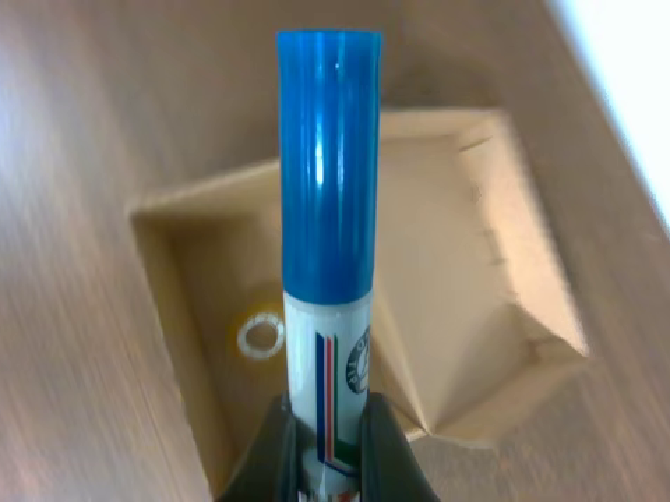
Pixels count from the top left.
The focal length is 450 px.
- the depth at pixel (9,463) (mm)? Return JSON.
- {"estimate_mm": 337}
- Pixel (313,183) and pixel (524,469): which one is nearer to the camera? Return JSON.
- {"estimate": "pixel (313,183)"}
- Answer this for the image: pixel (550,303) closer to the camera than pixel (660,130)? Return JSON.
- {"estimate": true}
